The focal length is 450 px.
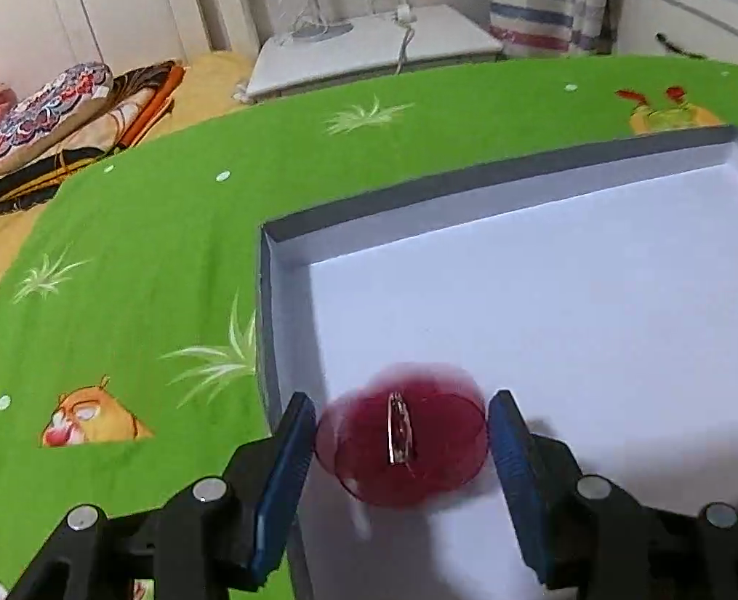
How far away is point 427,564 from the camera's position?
122mm

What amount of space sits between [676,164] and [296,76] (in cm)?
77.3

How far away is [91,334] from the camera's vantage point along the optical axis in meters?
0.214

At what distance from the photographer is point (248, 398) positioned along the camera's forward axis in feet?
0.576

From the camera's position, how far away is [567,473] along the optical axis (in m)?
0.079

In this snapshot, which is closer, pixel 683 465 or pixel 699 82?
pixel 683 465

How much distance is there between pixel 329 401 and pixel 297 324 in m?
0.037

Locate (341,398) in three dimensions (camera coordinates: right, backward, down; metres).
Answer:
(-0.010, -0.162, 0.036)

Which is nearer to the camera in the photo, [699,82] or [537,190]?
[537,190]

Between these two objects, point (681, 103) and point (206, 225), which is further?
point (681, 103)

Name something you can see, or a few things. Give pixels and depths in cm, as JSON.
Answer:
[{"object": "grey tray", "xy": [273, 324], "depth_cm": 16.4}, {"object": "dark red rose brooch", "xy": [402, 445], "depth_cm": 12.7}, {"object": "white nightstand", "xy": [375, 47], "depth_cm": 83.9}]

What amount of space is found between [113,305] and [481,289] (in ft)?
0.650

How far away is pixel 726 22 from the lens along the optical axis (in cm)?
37.2

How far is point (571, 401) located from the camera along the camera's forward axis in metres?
0.147

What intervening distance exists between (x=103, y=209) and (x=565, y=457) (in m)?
0.344

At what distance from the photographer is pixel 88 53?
0.950 m

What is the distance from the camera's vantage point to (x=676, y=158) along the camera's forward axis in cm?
20.6

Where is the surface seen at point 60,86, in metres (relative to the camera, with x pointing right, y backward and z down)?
(-0.693, -0.735, -0.461)
